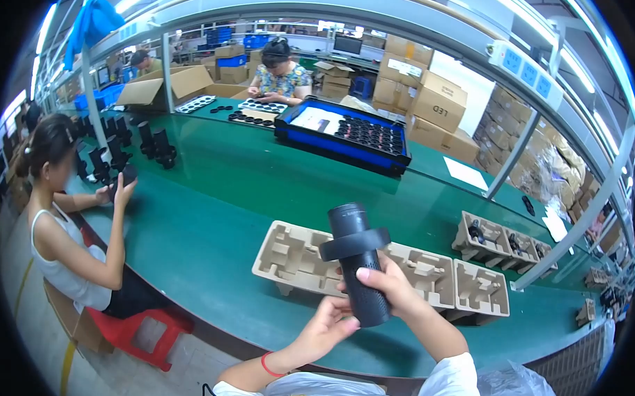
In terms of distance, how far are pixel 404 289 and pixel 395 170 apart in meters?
0.69

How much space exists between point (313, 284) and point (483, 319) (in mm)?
500

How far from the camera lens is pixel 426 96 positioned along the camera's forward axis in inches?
48.03

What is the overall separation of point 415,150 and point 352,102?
2.562ft

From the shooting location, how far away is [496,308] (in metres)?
0.35

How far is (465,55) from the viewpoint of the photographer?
1.643ft

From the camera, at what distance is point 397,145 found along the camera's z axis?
3.310 ft

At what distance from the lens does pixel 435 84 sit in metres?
1.17

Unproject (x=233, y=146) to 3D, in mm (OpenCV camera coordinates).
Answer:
(-360, -221, 854)

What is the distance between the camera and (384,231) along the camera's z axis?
281 mm

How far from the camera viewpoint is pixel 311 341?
247 millimetres

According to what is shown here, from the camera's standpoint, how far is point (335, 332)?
246 millimetres

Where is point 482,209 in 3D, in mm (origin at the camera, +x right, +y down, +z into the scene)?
(1081, 72, 1100)

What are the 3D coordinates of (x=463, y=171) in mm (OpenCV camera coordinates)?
(827, -149, 1008)

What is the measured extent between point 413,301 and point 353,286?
9.2 centimetres

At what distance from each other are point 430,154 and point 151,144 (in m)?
1.43

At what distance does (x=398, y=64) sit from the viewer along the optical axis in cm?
141.4
